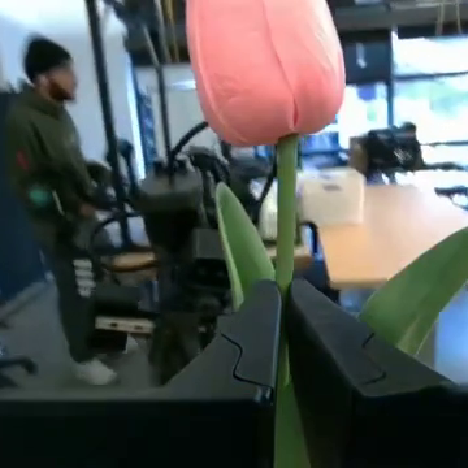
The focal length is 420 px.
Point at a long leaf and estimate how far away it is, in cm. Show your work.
Position in the image: (250, 268)
Opposite edges: (224, 247), (261, 240)
Span in the image = sqrt((261 - 224)^2 + (247 - 240)^2) = 38 px
Real span ≈ 1.1 cm
Distance from the camera = focal length * real span / span in the image = 420 * 1.1 / 38 = 12.2 cm
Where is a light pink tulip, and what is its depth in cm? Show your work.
Position in the image: (265, 47)
Opposite edges: (195, 72), (343, 72)
Span in the image = 343 - 195 = 148 px
Real span ≈ 3.4 cm
Distance from the camera = focal length * real span / span in the image = 420 * 3.4 / 148 = 9.6 cm
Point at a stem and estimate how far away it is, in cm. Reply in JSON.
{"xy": [287, 143], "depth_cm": 9.8}
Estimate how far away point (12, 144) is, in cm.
187.0
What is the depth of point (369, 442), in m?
0.057
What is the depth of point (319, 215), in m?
1.978
